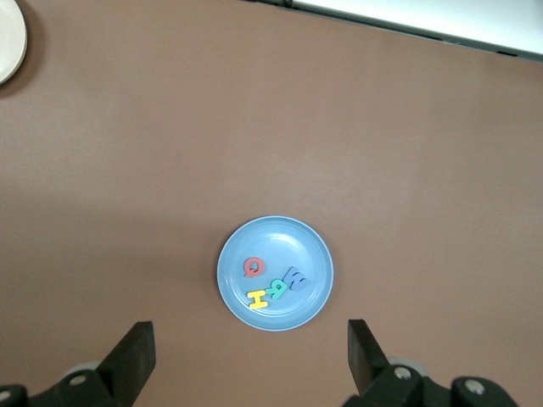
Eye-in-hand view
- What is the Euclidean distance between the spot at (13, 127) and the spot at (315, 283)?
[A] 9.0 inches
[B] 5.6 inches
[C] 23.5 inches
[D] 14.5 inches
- [C]
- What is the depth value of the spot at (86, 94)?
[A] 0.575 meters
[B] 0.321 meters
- [A]
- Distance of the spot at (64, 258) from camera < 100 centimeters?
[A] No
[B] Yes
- [B]
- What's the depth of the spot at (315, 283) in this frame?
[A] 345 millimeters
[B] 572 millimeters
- [B]
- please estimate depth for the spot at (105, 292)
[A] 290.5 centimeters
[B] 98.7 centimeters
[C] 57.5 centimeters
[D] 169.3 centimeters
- [C]
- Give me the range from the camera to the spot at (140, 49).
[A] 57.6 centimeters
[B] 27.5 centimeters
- [A]
